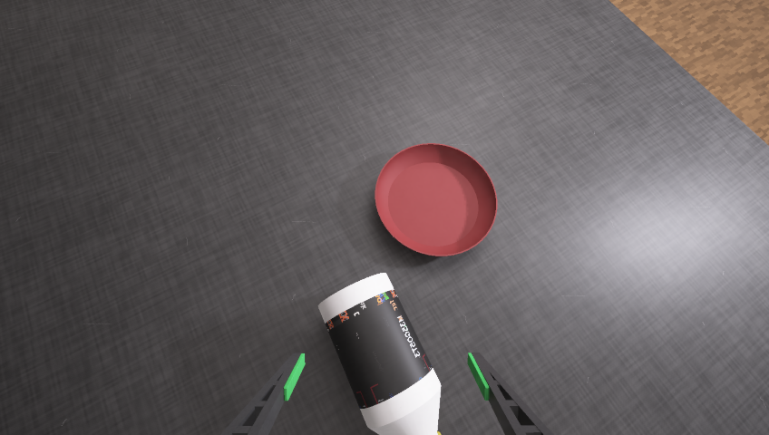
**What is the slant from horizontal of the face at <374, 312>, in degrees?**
13°

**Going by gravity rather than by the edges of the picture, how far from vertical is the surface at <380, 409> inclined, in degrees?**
57°

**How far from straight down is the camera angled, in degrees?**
21°

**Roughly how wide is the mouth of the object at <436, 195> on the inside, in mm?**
120 mm

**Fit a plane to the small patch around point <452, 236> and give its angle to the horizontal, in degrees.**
1°

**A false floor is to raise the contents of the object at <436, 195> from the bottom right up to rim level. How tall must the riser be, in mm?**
16 mm

